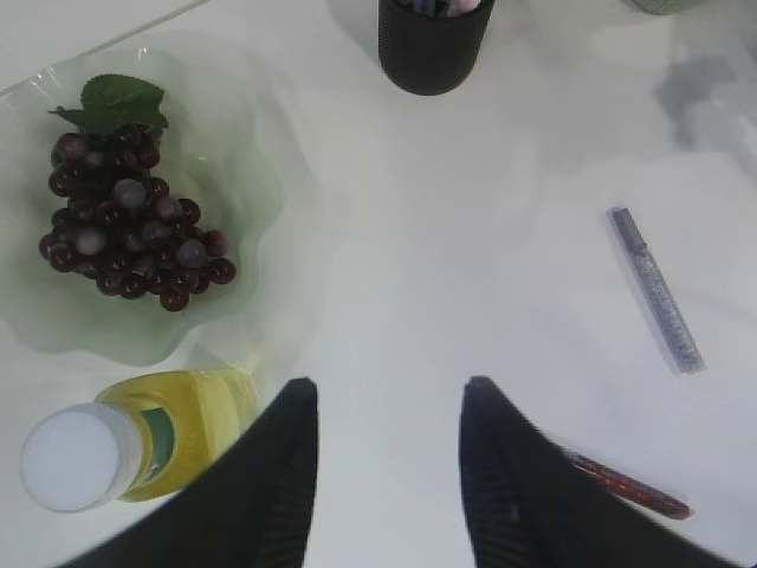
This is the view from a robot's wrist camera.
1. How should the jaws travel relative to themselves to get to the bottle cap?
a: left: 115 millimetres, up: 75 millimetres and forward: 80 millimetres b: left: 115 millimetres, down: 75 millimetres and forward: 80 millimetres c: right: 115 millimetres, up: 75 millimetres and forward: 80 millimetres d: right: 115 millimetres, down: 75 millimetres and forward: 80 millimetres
b
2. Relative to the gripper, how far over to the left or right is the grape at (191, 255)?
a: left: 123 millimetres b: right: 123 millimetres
a
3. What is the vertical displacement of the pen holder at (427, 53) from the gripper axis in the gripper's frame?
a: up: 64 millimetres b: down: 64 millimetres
a
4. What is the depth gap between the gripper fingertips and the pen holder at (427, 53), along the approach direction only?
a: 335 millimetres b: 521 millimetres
a
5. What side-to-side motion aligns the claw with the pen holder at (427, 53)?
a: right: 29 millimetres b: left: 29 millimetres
a
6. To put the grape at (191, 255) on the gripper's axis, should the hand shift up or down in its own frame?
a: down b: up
a
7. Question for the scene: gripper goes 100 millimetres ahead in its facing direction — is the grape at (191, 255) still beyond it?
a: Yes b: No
a
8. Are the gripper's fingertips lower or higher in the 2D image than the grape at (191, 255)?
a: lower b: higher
a
